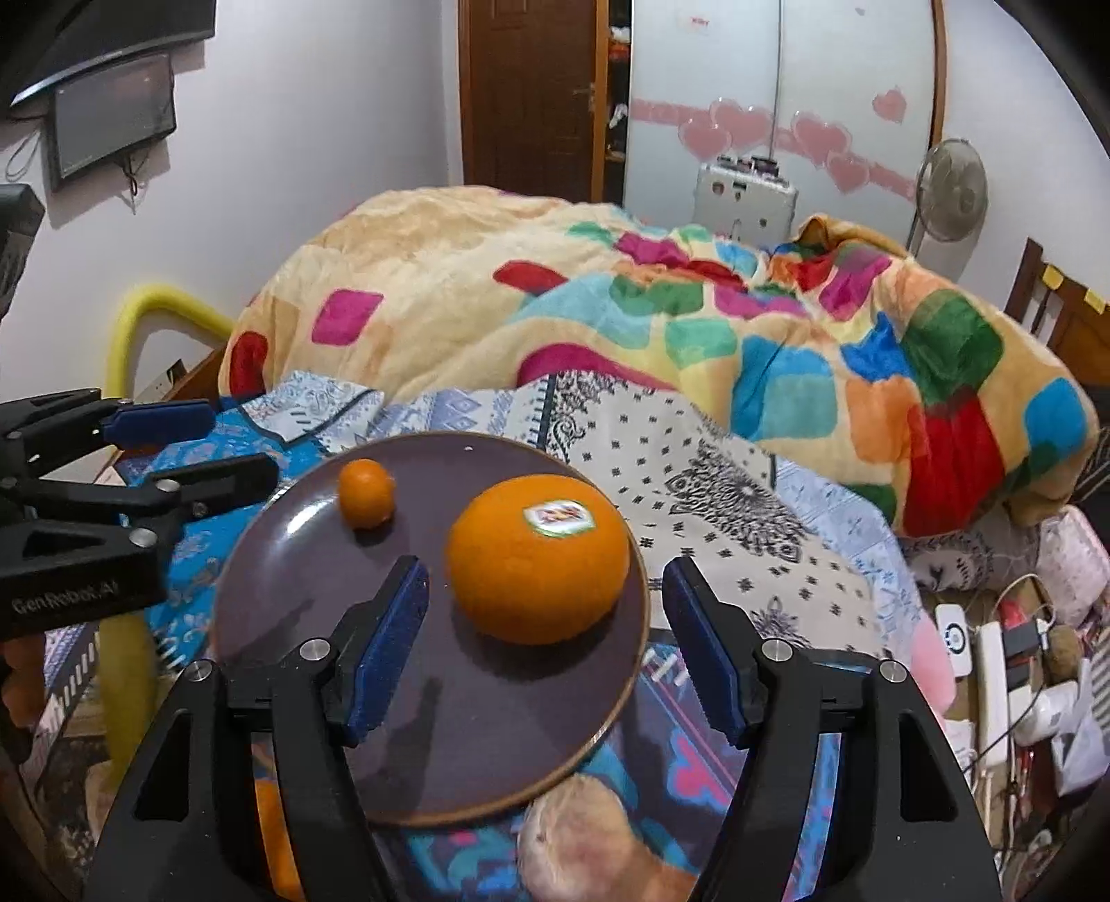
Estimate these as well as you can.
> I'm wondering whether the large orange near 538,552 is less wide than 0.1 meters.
Yes
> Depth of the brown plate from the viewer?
Depth: 0.134 meters.
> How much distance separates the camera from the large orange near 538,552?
The camera is 0.128 meters from the large orange near 538,552.
